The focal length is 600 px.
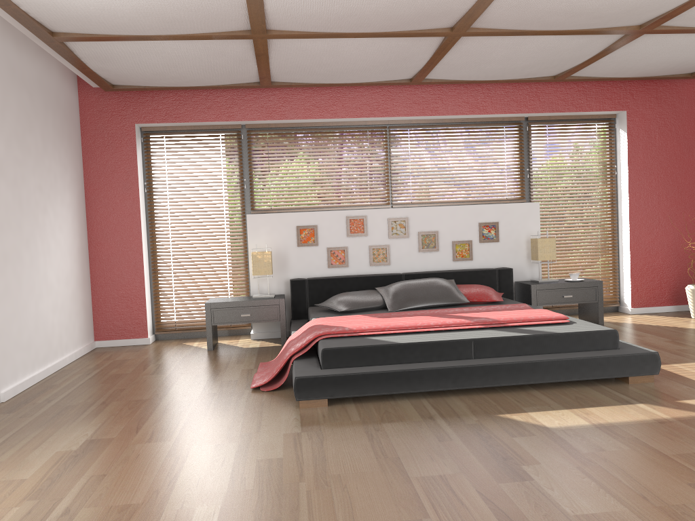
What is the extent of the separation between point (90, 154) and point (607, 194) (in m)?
5.23

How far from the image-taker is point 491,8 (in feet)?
12.6

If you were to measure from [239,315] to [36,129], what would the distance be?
7.16 ft

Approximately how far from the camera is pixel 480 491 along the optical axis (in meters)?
2.24

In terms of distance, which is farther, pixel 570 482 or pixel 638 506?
pixel 570 482

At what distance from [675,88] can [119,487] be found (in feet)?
20.8

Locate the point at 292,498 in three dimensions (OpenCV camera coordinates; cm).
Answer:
(-20, 89, 225)

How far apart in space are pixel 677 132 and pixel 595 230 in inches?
50.7

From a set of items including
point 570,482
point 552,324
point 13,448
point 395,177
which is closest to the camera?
point 570,482

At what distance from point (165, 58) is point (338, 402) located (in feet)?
9.27

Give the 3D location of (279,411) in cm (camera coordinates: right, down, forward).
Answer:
(-38, 85, 337)

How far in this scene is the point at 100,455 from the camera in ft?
9.19

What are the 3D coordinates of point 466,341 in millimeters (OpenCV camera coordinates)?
(718, 489, 3629)

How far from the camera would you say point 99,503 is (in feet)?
7.51

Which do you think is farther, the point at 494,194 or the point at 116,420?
the point at 494,194

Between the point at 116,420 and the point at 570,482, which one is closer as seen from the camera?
the point at 570,482

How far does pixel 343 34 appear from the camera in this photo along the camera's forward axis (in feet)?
13.8

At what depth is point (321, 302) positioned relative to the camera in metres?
5.65

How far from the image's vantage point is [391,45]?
4.46 m

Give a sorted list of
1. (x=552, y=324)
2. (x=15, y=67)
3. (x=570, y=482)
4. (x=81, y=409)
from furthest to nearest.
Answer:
(x=15, y=67) > (x=552, y=324) > (x=81, y=409) > (x=570, y=482)

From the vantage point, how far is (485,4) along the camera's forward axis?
3741mm

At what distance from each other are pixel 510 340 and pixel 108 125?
13.8 ft

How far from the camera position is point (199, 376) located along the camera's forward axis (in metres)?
4.34
